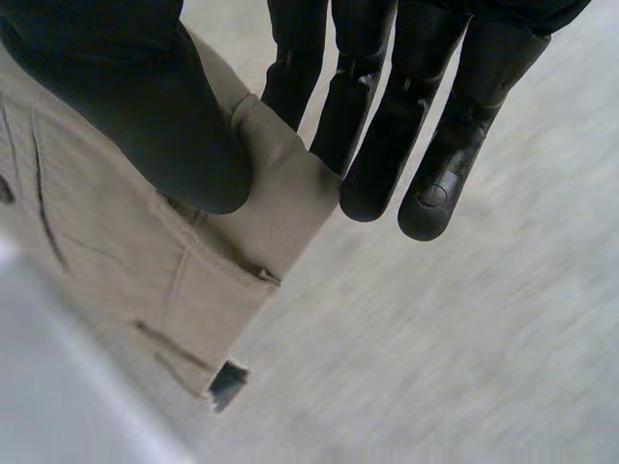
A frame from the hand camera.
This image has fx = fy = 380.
<question>What's the distance from my viewpoint to the spot at pixel <57, 433>?</question>
<answer>approx. 406 mm</answer>
<question>The spot at pixel <57, 433> is how far from the spot at pixel <458, 249>?</question>
<answer>approx. 555 mm</answer>
<question>Does the spot at pixel <458, 249> lie farther from the camera than the spot at pixel <25, 416>? Return a boolean.</question>
<answer>true</answer>
<question>Is the spot at pixel <405, 267> nearer than 430 mm to the camera or not? Return a boolean.</question>
<answer>false</answer>
<question>the depth at the spot at pixel <133, 383>?</question>
<answer>approx. 571 mm</answer>
<question>If I'm looking through this camera, how far away is the spot at pixel <154, 434>?</question>
<answer>approx. 519 mm</answer>
